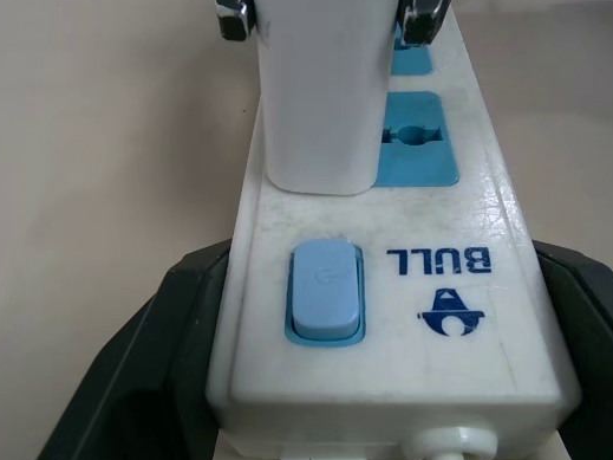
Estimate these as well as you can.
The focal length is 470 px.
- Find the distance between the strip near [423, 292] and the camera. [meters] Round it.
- 0.08 m, roughly.
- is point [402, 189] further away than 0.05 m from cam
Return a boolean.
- true
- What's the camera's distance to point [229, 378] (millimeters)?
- Looks like 74 mm.
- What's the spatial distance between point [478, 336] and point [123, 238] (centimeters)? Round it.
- About 10 cm.
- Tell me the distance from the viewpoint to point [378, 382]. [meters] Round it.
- About 0.07 m.
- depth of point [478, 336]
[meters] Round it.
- The camera is 0.08 m from point [478, 336].
